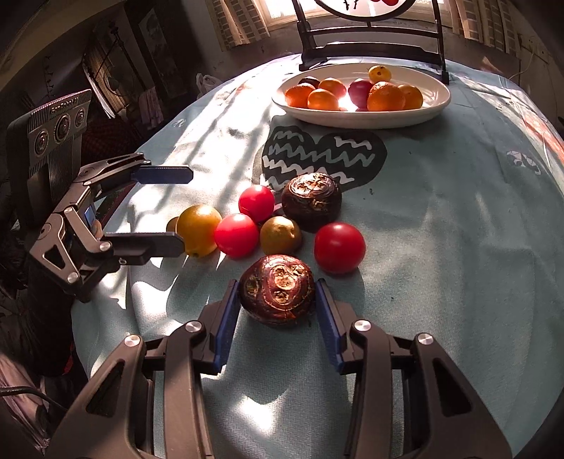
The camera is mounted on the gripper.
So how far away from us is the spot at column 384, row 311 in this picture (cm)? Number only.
10.6
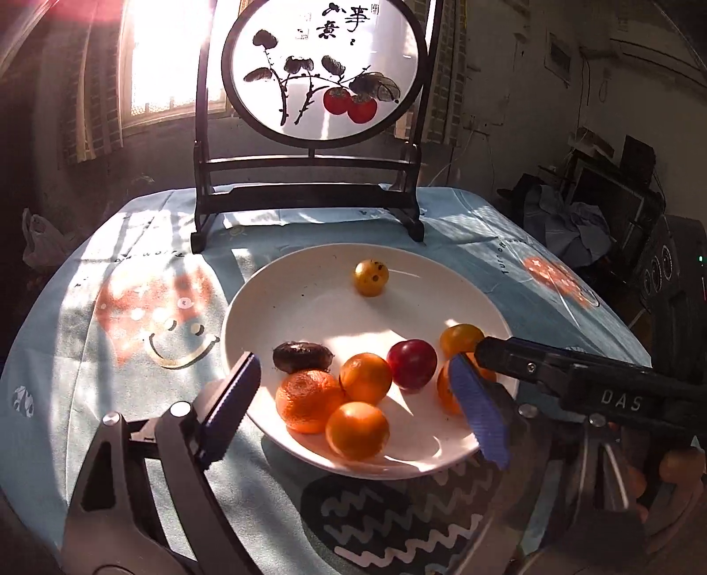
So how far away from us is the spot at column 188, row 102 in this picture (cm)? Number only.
69.0
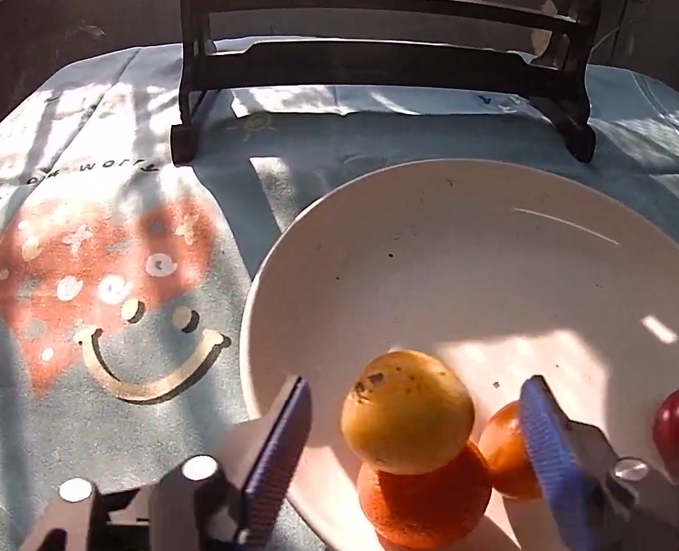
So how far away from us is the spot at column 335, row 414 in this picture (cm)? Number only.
17.7
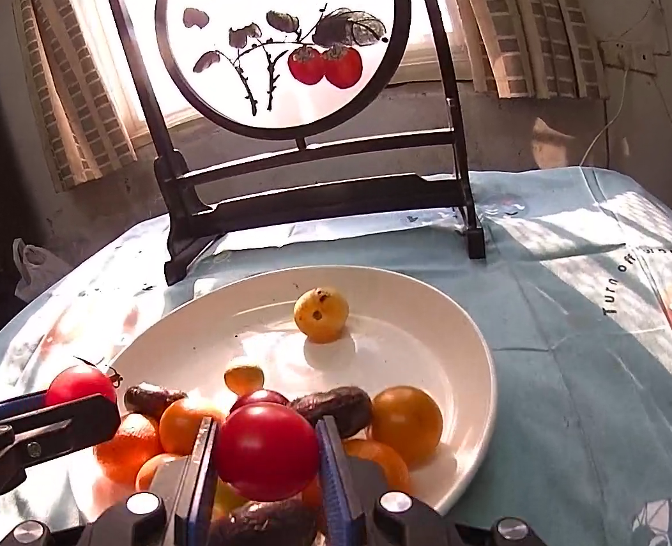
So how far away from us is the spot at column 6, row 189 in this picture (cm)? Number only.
117.1
